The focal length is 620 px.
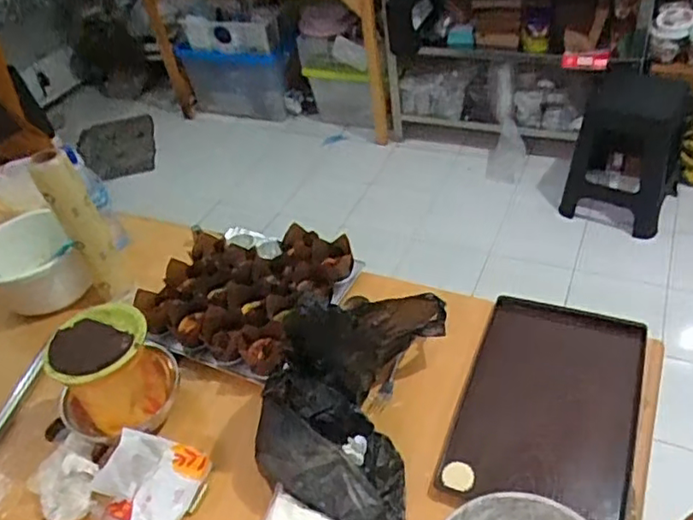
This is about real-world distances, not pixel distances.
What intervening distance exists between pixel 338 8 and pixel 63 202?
147.7 centimetres

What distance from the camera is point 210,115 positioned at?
8.838 ft

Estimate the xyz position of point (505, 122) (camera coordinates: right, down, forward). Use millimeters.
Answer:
(636, -548, 2450)

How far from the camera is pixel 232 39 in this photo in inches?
97.66

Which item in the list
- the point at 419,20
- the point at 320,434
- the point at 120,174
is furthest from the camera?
the point at 120,174

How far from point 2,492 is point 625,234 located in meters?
2.237

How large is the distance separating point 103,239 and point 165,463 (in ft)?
1.442

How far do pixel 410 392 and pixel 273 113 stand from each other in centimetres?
193.1

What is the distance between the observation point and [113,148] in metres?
2.713

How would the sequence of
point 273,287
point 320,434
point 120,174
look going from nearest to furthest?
point 320,434, point 273,287, point 120,174

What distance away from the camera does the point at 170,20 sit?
101.36 inches

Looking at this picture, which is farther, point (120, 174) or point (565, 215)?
point (120, 174)

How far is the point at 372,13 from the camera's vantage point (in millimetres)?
2223

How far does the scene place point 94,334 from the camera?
87.7 cm

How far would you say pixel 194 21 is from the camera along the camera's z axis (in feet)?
8.259

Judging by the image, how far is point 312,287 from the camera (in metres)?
1.025

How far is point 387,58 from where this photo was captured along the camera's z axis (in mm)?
2357

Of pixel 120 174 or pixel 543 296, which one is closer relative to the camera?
pixel 543 296

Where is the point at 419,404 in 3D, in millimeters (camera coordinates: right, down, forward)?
(112, 221, 945)

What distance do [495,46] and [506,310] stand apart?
5.328ft

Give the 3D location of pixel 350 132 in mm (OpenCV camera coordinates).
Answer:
(20, -540, 2635)

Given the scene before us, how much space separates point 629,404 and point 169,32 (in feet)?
7.850

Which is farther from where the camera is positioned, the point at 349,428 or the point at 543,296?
the point at 543,296
